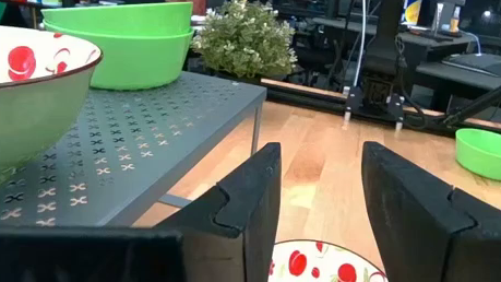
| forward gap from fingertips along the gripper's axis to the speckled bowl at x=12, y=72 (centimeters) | 12 |
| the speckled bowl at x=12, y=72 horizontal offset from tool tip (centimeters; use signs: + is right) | -19 |
